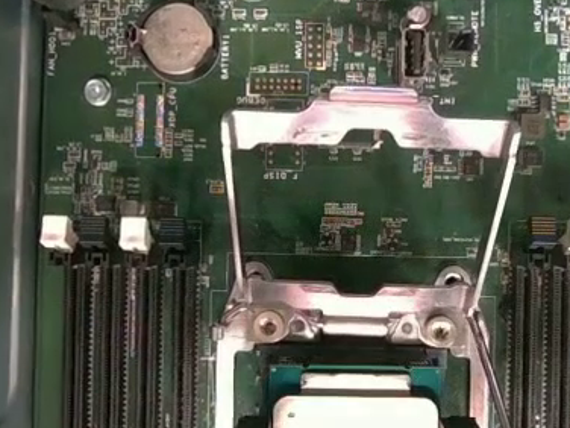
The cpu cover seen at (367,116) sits 119 mm from the camera.
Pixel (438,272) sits 167 mm from the camera.
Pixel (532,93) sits 166 mm from the camera.
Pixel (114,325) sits 171 mm from the camera.
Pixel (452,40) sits 161 mm from the camera.
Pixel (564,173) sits 165 mm from the camera.
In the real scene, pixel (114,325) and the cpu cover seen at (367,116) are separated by 97 mm, point to point.
